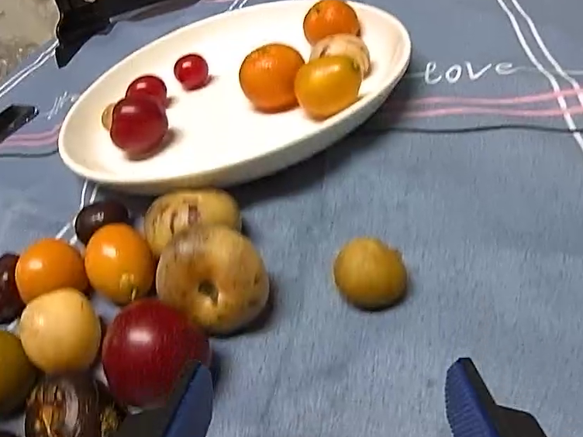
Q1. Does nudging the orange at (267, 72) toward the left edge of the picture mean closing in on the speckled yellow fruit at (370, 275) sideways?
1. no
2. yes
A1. 1. no

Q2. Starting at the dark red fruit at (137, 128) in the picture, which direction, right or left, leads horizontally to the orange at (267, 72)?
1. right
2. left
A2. 1. right

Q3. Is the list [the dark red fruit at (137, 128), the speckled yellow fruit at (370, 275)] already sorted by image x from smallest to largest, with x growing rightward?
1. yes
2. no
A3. 1. yes

